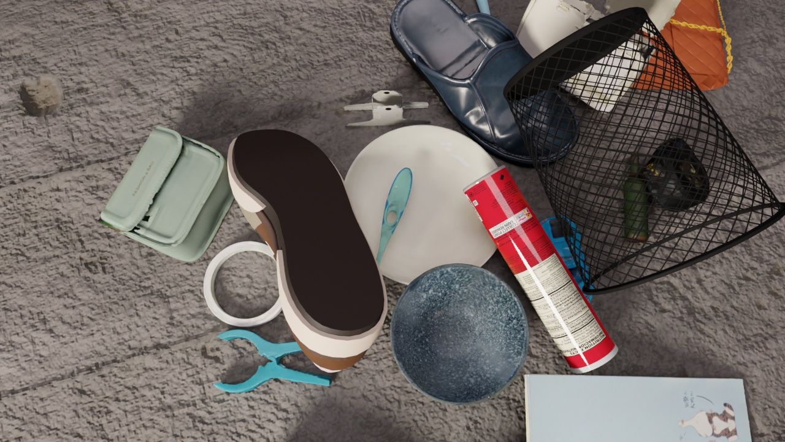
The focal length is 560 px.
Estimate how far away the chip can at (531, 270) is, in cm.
57.2
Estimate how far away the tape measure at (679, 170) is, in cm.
62.2
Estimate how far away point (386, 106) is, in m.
0.617
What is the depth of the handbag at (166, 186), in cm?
60.7
